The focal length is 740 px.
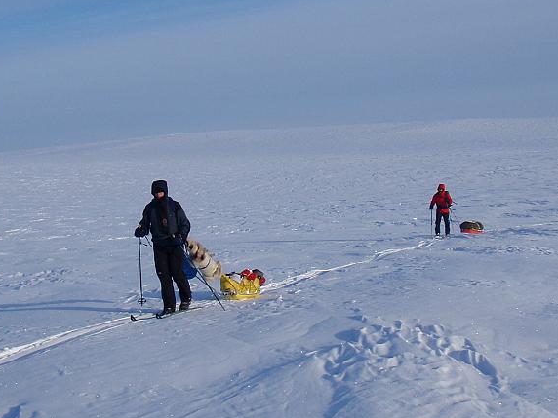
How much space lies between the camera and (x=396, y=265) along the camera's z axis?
10.9 m

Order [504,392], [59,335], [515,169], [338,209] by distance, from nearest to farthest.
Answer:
[504,392]
[59,335]
[338,209]
[515,169]

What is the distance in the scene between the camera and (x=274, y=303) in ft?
28.9

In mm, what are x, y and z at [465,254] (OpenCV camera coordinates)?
(2837, 696, 11287)

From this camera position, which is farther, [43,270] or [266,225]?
[266,225]

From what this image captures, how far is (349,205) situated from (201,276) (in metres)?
13.5

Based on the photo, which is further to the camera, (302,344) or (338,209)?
(338,209)

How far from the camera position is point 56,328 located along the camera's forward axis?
8.64 m

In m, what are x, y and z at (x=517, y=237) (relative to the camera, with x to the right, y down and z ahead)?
(4.40, 0.52, 13.71)

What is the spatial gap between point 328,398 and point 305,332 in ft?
6.32

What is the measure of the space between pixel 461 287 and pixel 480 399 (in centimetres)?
363

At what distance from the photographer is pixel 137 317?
29.1ft

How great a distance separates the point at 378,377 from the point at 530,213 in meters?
13.4

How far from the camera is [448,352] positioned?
624cm

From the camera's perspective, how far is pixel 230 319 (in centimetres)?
819

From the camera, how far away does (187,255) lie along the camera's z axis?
886 centimetres

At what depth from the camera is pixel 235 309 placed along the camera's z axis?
28.6ft

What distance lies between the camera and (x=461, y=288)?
338 inches

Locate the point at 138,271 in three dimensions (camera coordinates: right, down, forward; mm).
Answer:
(-2326, 1030, 12321)

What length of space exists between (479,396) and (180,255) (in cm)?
449

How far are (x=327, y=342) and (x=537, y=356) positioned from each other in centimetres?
179

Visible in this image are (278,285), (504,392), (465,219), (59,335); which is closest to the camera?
(504,392)

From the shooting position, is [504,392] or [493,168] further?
[493,168]
